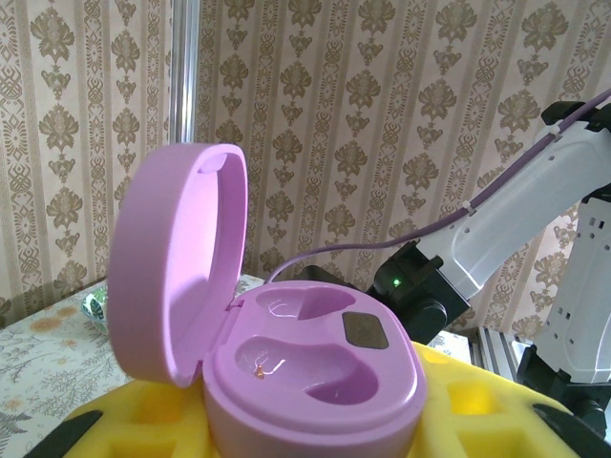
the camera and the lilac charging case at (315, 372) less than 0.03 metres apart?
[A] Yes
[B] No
B
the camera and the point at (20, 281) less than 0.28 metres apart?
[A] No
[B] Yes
A
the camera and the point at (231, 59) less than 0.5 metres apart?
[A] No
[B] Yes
A
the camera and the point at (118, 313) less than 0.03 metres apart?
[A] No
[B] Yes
A
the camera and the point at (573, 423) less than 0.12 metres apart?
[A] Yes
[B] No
A
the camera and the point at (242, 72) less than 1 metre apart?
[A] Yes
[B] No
A
